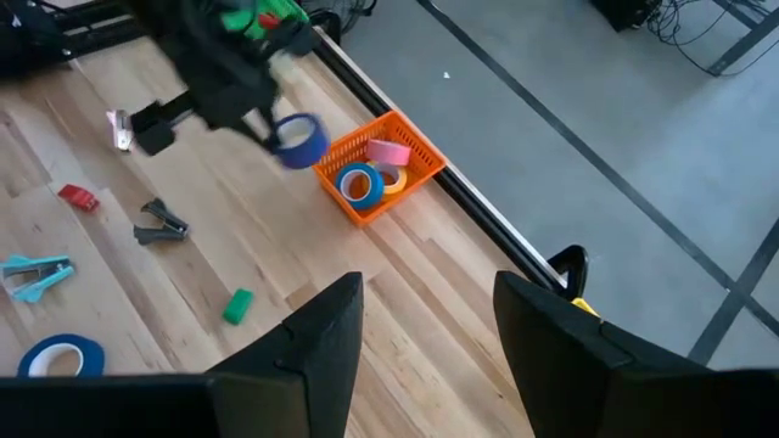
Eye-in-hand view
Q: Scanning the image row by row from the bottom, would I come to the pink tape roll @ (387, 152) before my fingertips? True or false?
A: false
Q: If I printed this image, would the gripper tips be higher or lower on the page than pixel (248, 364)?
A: higher
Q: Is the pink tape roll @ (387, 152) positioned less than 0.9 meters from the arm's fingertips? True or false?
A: true
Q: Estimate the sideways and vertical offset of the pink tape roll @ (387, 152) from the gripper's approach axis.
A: left 0.024 meters, then down 0.046 meters
